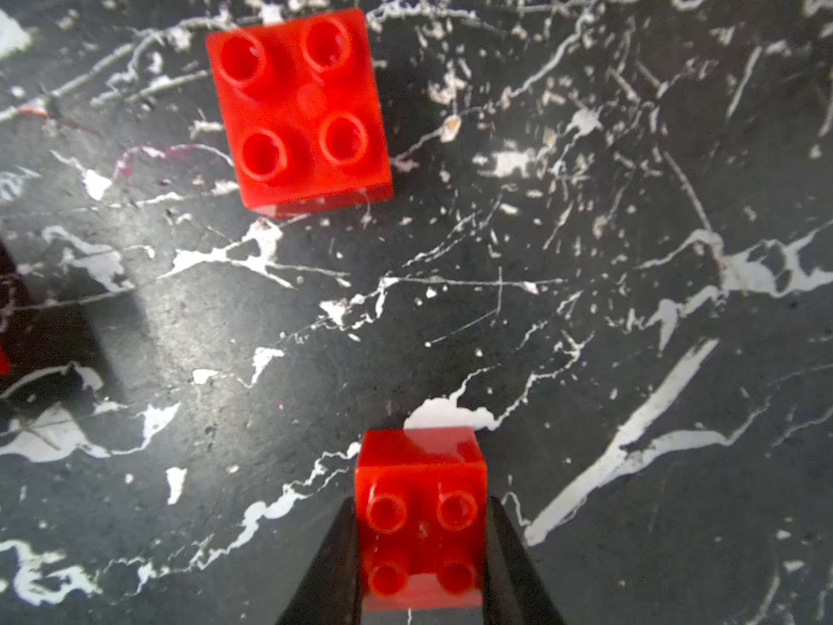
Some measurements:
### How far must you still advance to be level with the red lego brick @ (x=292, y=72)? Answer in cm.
2.0

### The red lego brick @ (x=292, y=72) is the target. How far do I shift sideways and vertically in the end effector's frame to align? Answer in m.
0.027 left and 0.097 up

